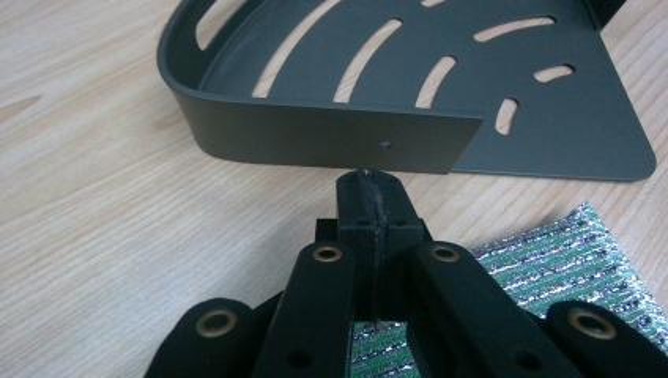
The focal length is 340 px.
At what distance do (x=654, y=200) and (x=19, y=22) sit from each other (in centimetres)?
33.7

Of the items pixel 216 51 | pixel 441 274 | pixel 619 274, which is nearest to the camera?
pixel 441 274

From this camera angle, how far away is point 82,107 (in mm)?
165

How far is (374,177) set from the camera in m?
0.12

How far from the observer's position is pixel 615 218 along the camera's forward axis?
0.15 m

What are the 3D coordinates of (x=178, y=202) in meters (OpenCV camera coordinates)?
(-0.065, 0.006, 0.144)

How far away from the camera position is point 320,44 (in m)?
0.19

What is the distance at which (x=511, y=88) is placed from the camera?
17.8cm

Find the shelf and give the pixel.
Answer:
[394, 101]

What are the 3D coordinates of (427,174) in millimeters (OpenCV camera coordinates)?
(43, -7, 154)

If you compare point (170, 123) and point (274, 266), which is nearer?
point (274, 266)

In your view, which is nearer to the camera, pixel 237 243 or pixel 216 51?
pixel 237 243

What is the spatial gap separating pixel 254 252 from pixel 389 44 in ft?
0.44

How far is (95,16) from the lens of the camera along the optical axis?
19.5 centimetres

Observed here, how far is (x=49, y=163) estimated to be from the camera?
0.15 m

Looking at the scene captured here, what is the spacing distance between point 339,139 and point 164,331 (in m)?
0.10

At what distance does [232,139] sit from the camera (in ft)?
0.45

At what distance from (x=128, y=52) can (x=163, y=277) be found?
0.13 m
